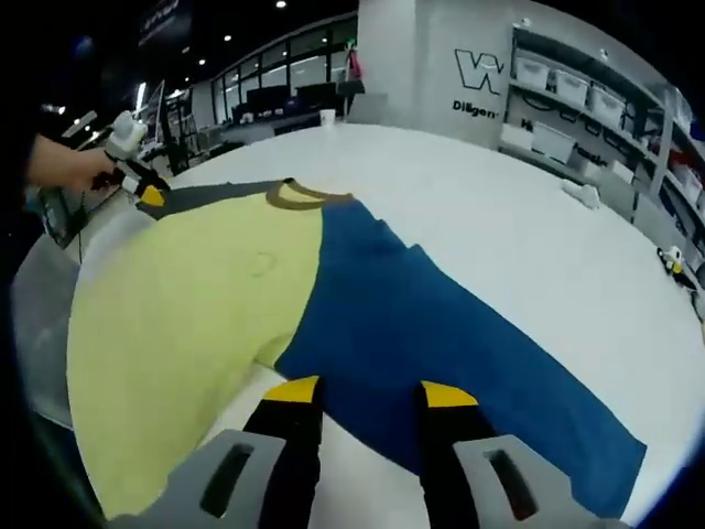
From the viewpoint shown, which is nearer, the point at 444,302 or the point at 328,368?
the point at 328,368

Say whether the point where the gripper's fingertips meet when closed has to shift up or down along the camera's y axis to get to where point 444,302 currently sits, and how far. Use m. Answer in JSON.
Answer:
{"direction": "up", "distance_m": 0.036}

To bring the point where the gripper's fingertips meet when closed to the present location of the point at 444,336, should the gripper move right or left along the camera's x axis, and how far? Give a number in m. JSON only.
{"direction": "right", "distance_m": 0.040}

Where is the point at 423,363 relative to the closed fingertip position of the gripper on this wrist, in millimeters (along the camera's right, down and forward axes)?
(24, -3, 3)

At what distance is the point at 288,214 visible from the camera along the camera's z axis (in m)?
0.26

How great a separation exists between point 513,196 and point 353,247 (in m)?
0.34

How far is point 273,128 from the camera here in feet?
5.91

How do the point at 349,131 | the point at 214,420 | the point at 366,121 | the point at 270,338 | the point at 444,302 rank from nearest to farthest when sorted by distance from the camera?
the point at 214,420, the point at 270,338, the point at 444,302, the point at 349,131, the point at 366,121

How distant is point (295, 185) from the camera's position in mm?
324

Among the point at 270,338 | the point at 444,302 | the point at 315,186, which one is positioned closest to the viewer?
the point at 270,338

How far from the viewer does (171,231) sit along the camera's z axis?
0.24 m

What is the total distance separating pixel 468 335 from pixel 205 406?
0.580 ft

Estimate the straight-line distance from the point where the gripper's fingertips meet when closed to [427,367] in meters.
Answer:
0.03

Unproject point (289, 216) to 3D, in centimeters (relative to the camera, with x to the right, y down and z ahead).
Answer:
(-8.7, -6.8, 25.1)

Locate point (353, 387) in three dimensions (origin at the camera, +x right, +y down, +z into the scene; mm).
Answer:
(-7, 61, 119)

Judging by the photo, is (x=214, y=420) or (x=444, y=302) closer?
(x=214, y=420)

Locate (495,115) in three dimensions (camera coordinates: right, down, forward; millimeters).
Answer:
(1307, -1626, 1670)

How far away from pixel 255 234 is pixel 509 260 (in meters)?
0.27

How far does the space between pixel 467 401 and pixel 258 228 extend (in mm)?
246

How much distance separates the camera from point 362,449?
95mm

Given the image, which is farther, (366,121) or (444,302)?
(366,121)

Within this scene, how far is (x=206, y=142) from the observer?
3.87 metres

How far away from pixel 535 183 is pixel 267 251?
617 mm

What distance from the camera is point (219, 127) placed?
3.74m

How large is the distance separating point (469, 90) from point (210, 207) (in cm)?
260.2

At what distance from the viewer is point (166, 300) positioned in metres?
0.16

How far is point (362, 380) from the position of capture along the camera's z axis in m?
0.12
